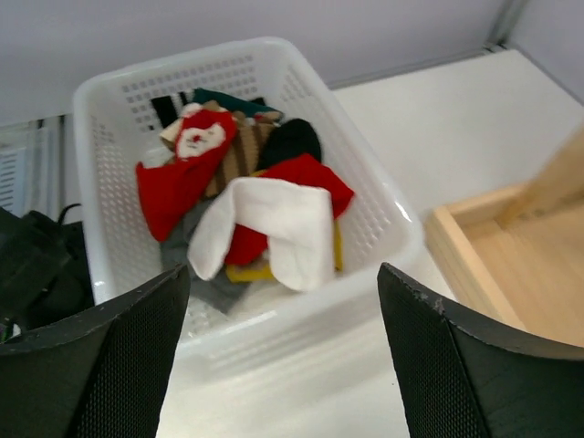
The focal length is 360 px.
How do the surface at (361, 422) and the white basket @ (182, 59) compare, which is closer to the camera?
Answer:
The surface at (361, 422).
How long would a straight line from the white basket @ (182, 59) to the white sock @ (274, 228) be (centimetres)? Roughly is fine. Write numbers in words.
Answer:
Twenty-five centimetres.
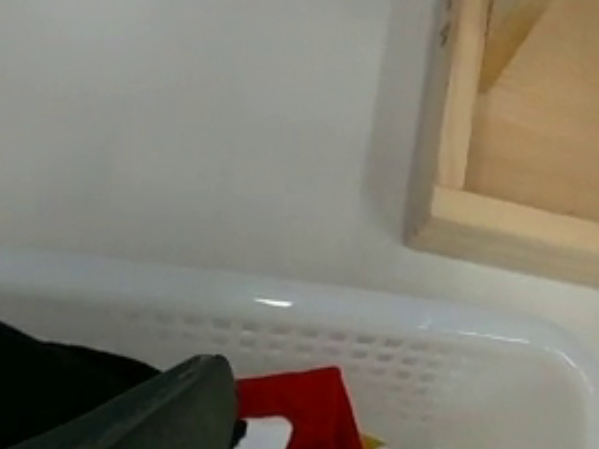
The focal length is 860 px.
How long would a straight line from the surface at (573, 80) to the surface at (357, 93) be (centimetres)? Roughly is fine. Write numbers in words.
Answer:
Twelve centimetres.
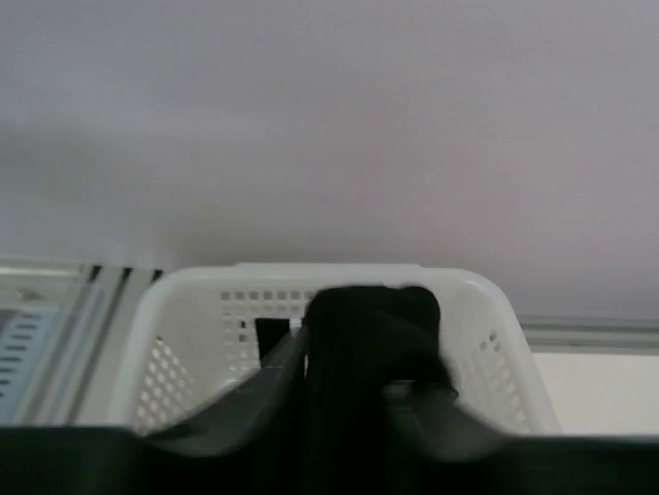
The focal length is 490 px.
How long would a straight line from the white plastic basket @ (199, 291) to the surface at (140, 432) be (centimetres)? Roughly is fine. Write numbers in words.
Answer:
Eleven centimetres.
